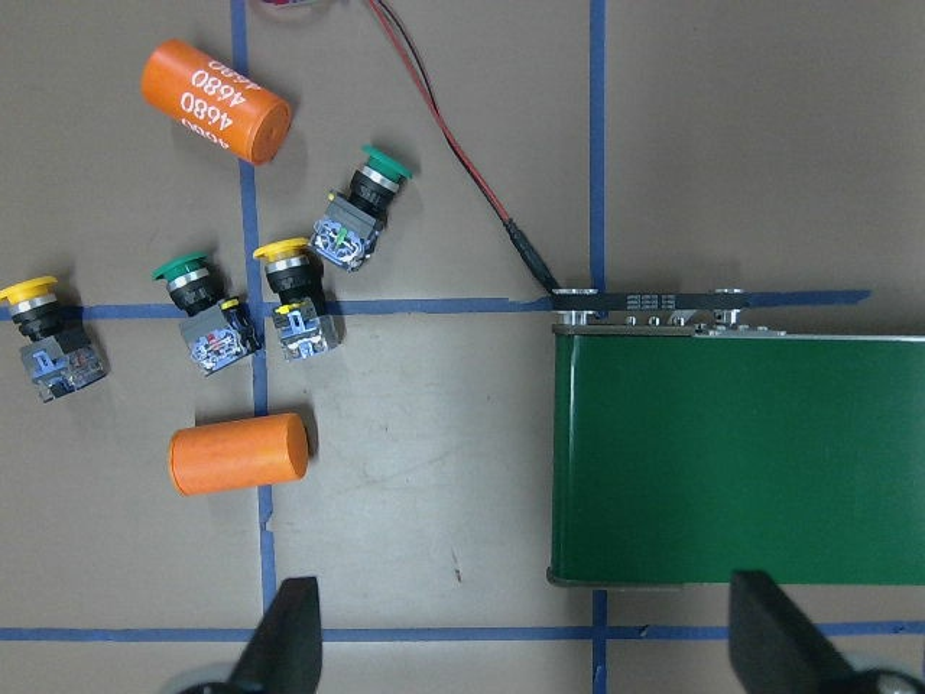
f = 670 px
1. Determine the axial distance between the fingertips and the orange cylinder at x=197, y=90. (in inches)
10.8 in forward.
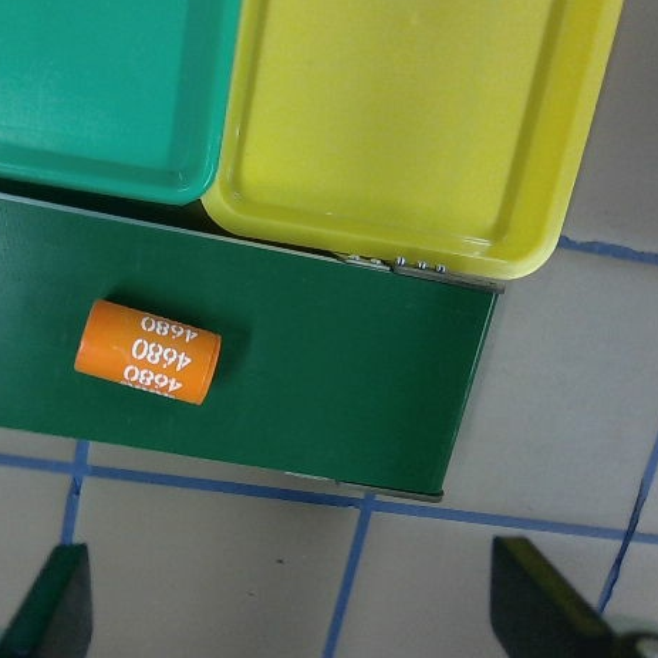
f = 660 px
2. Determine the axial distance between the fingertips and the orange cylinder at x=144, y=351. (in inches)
9.6 in forward.
